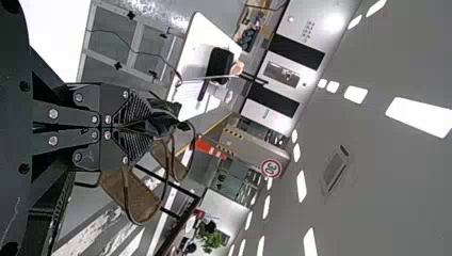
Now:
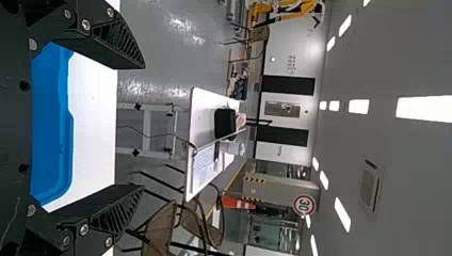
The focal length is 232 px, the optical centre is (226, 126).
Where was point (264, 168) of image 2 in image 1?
[246, 126]
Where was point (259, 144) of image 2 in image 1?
[248, 102]
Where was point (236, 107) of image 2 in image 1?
[236, 52]
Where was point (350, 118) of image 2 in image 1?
[342, 103]
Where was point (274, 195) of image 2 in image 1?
[247, 153]
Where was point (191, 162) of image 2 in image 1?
[173, 92]
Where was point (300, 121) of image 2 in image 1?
[295, 91]
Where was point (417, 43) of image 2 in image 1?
[439, 46]
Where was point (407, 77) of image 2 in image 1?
[413, 79]
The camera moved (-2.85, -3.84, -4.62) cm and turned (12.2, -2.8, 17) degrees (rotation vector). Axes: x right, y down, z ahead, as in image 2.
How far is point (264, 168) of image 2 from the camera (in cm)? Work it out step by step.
Match in image 1: (246, 126)
Lens distortion: small
With the camera's turn undone = (246, 126) rotated by (-12.2, 2.8, -17) degrees = (264, 168)
Parallax in x = 264 - 264 = 0 px, too small to triangulate
Depth by eye ≈ 847.3 cm
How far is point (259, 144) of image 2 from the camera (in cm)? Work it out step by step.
Match in image 1: (248, 102)
Lens distortion: small
With the camera's turn undone = (248, 102) rotated by (-12.2, 2.8, -17) degrees = (259, 144)
Parallax in x = 259 - 259 = 0 px, too small to triangulate
Depth by eye ≈ 826.1 cm
